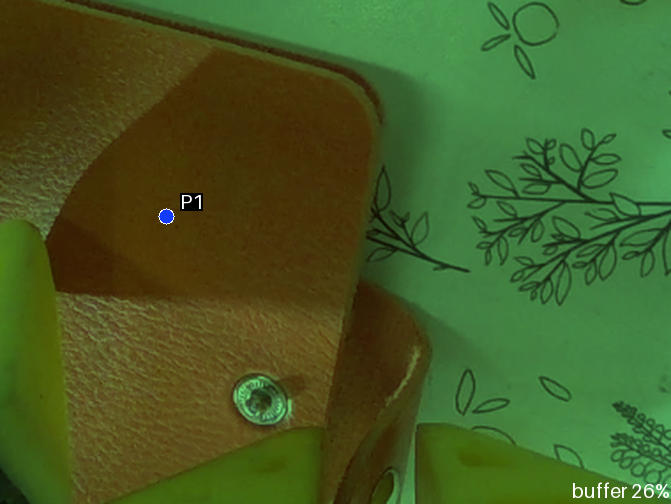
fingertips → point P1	47 mm
